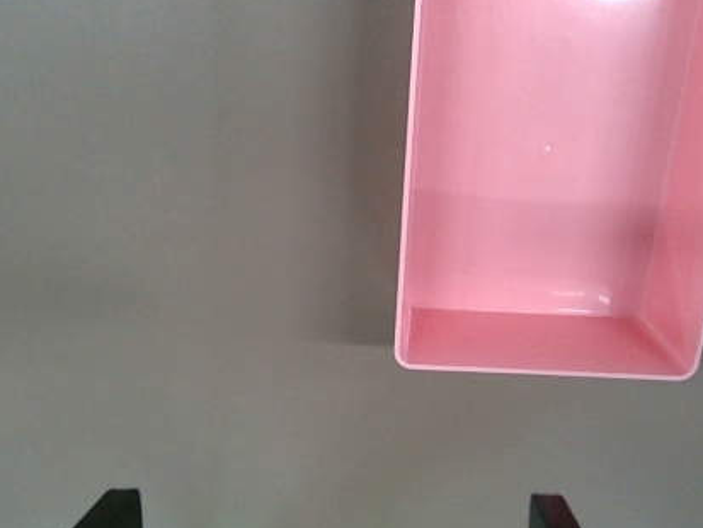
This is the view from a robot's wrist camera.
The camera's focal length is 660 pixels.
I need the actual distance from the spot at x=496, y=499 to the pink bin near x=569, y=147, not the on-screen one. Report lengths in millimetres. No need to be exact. They're about 363 millimetres apart.
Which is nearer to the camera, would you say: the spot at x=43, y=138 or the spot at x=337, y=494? The spot at x=43, y=138 is closest.
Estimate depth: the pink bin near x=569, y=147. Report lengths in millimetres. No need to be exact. Roughly 546 millimetres from the viewpoint.
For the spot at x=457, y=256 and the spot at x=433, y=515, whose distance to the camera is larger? The spot at x=433, y=515 is more distant.
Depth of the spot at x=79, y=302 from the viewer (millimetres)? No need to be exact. 623 millimetres or so.
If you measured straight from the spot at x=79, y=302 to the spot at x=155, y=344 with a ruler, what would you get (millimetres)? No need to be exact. Close to 80 millimetres.
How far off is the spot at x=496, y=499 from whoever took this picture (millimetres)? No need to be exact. It's 667 millimetres away.
